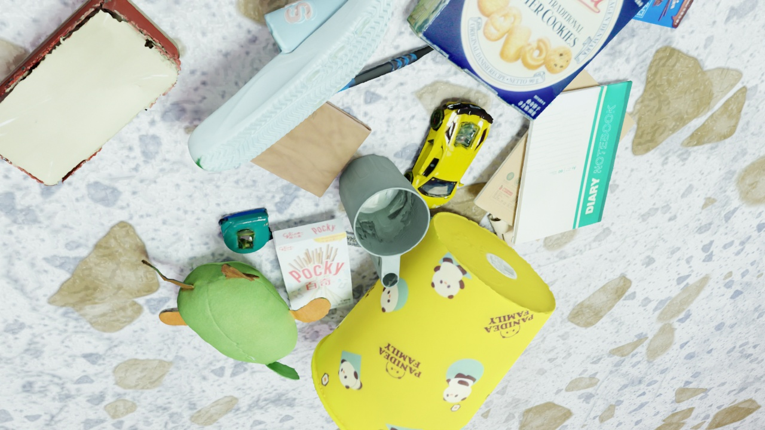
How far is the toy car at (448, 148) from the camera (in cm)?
65.9
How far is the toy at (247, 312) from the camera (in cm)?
67.3
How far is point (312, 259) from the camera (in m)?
0.687
